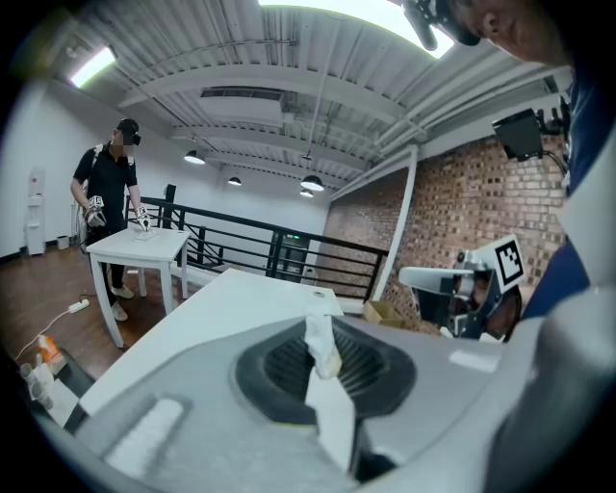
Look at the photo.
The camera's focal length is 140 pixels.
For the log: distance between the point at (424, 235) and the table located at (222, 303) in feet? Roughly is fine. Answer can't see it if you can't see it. 6 ft
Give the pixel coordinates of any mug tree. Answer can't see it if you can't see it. can't see it
